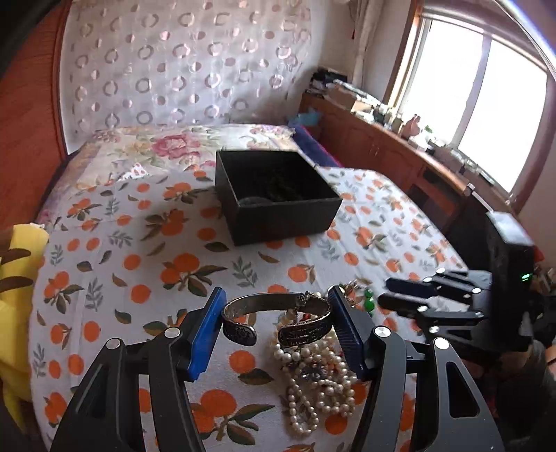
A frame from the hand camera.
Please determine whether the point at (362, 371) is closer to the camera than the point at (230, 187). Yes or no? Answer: Yes
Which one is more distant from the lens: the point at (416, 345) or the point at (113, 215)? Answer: The point at (113, 215)
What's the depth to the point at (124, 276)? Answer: 6.9 inches
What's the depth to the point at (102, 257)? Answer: 7.1 inches
